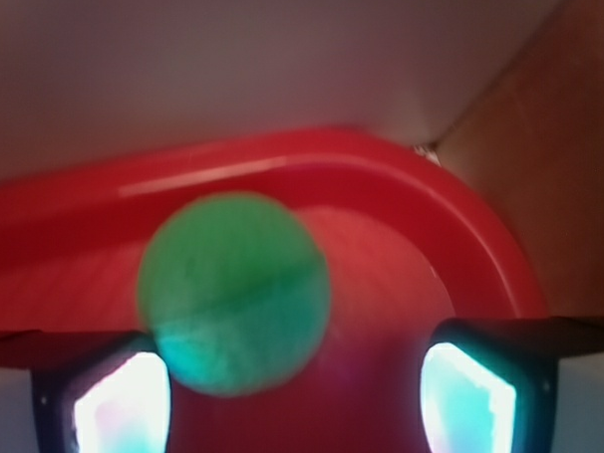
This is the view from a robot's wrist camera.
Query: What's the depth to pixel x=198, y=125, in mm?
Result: 90
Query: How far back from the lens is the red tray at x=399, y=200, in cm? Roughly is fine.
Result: 10
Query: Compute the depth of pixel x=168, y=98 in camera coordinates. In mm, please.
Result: 80
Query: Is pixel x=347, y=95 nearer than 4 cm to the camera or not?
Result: no
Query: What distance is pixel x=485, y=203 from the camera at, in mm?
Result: 99
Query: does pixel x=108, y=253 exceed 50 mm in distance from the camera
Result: yes
